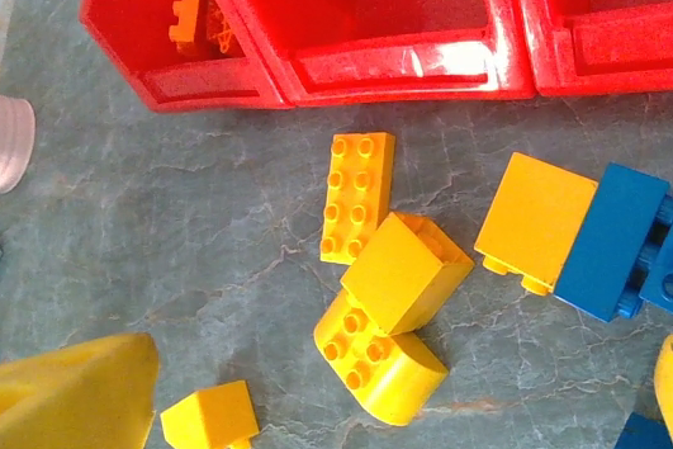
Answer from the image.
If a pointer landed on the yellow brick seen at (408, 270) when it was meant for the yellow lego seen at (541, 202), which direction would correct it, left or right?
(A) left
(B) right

B

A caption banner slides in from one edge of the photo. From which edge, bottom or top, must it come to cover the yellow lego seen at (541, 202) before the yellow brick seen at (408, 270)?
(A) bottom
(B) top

B

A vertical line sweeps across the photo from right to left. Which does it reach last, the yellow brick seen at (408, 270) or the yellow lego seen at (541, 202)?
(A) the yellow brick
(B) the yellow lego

A

